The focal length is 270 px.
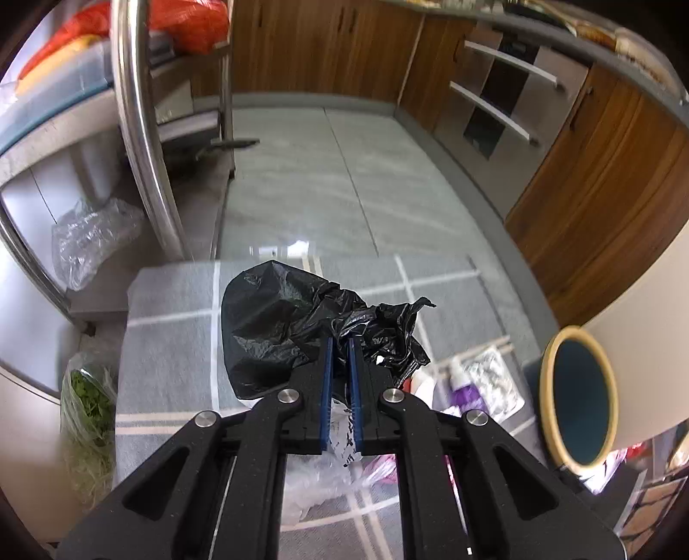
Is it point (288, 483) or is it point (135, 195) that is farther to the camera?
point (135, 195)

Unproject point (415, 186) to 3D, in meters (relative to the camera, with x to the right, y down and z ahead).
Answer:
(0.271, -0.354, 0.942)

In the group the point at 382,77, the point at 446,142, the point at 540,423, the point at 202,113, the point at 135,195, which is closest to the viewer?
the point at 540,423

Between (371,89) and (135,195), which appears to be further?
(371,89)

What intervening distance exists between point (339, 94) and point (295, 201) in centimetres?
94.5

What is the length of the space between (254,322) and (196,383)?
153 mm

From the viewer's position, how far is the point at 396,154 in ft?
3.551

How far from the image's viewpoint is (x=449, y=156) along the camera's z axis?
0.982 meters

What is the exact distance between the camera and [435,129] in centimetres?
103.7

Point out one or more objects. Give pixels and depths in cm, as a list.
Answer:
- crumpled black plastic bag [280, 327]: 14.1 cm
- metal shelf rack [138, 129]: 15.7 cm
- grey checked table [172, 345]: 24.2 cm

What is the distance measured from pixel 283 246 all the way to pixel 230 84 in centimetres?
49.4

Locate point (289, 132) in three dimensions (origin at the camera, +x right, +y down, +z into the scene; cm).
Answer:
(-24.4, -66.7, 104.8)

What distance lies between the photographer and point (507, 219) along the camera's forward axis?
723 mm

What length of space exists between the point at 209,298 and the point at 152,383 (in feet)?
0.403

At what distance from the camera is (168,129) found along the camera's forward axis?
0.534 m

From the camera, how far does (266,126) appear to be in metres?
1.056

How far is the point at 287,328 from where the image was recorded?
0.141 meters

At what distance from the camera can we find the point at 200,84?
983mm
